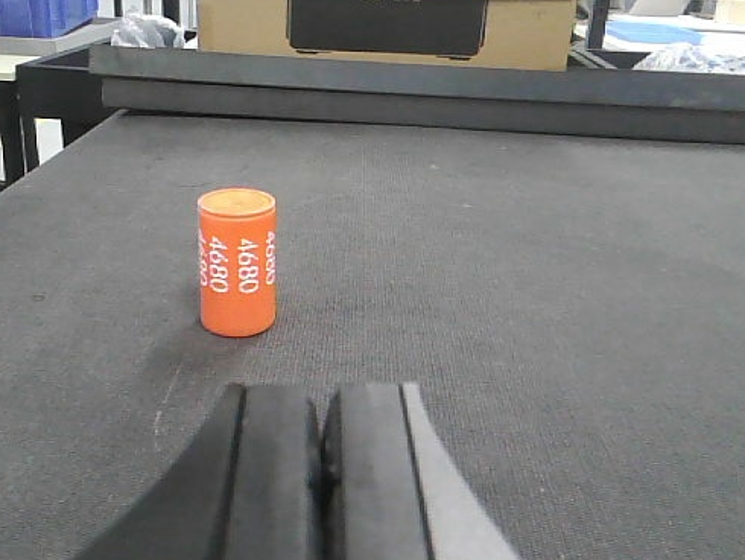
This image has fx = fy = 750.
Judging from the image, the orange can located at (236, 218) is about 0.087m long.
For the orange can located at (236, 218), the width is 0.043m.
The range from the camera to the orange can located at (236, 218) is 0.422m.
